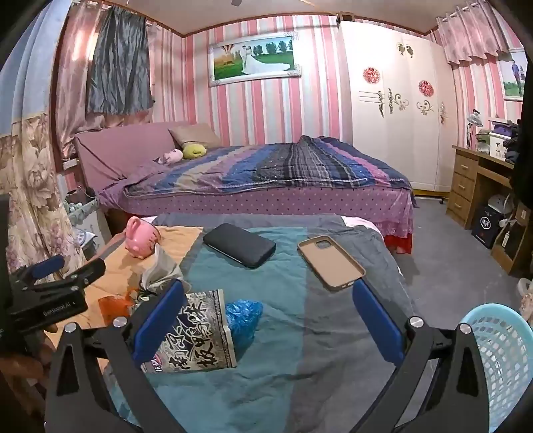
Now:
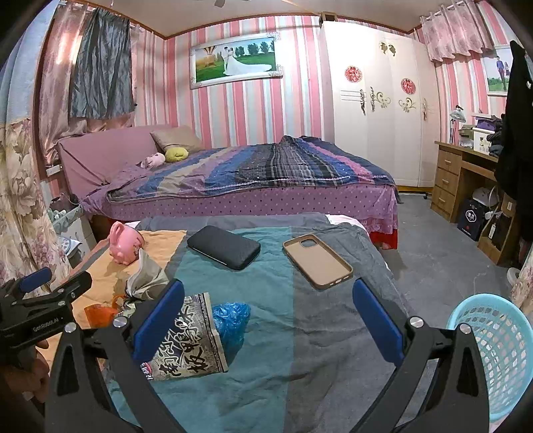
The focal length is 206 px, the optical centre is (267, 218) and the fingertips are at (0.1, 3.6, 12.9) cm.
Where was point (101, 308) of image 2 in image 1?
[115, 300]
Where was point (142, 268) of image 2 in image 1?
[157, 263]
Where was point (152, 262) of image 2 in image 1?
[167, 257]
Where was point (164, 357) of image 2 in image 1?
[174, 351]
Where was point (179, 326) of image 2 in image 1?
[191, 320]
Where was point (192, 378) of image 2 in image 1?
[201, 372]
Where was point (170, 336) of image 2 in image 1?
[182, 330]
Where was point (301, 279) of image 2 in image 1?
[314, 280]
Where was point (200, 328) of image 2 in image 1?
[212, 324]
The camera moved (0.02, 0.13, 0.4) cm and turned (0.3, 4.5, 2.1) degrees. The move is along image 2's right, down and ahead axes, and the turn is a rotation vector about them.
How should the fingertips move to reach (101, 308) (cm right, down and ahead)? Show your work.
Match in image 1: (115, 300)
Lens distortion: too large to triangulate
Estimated depth ~ 17.9 cm
Right of the camera ~ -21.1 cm
Down from the camera ~ 11.4 cm
From the fingertips = (right, down, depth) - fingertips = (-21.1, 11.4, 17.9) - (0.1, 3.6, 12.9) = (-21.2, 7.8, 5.0) cm
Is that point where the fingertips would close? no
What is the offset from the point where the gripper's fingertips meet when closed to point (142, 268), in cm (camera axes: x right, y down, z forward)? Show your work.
Match in image 1: (157, 263)
Lens distortion: too large to triangulate
Estimated depth ~ 25.6 cm
Right of the camera ~ -18.3 cm
Down from the camera ~ 7.3 cm
From the fingertips = (right, down, depth) - fingertips = (-18.3, 7.3, 25.6) - (0.1, 3.6, 12.9) = (-18.4, 3.7, 12.7) cm
Is that point where the fingertips would close? no
